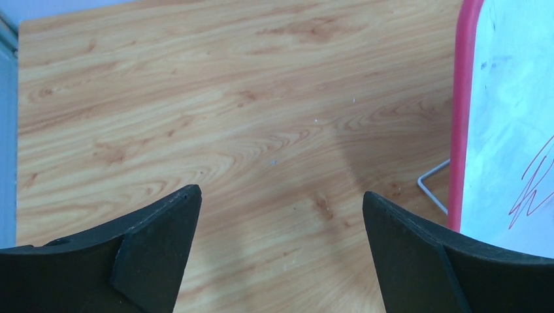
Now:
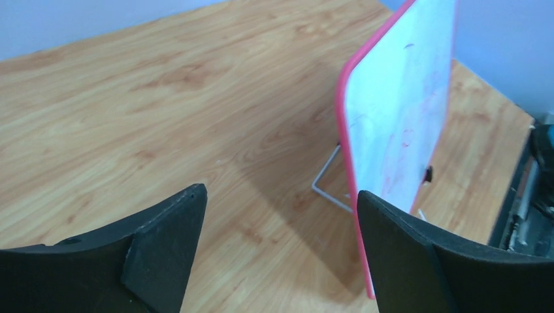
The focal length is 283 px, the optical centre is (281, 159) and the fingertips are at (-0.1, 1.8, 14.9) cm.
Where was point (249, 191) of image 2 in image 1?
[338, 161]
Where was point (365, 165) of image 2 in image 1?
[485, 157]
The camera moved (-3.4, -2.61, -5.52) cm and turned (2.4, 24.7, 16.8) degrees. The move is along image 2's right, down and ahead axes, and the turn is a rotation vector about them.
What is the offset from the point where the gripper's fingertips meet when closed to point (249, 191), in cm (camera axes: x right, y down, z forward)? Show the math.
In image 1: (338, 161)
Lens distortion: small
Corrected for the turn = (338, 161) rotated by (-2.4, -24.7, -16.8) degrees = (216, 174)
Shift in x = 216 - 249 = -33 px
Pixels from centre = 216 - 281 = -65 px
Depth = (focal length · move right - pixels from centre · move ahead) / shift = (283 · (-3.4) - (-65) · (-5.52)) / (-33) = (-962.2 - 358.8) / (-33) = -1321 / (-33) = 40.0 cm
Right of the camera = (x - centre x) · depth / focal length = (249 - 281) · 40.0 / 283 = -4.5 cm
Down from the camera = (y - centre y) · depth / focal length = (191 - 159) · 40.0 / 283 = 4.5 cm
Offset = (right, down, depth) - fingertips = (-4.5, 4.5, 40.0) - (-0.1, 1.8, 14.9) = (-4.4, 2.7, 25.1) cm
Between the fingers? no
